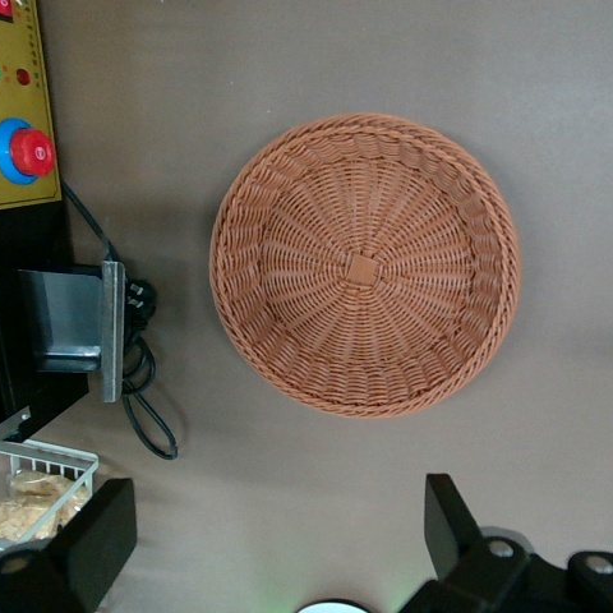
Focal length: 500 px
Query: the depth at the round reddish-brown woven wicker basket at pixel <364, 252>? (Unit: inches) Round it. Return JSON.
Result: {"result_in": 19}
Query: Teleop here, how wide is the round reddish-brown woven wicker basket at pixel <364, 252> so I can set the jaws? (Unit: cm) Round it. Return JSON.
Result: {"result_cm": 29}
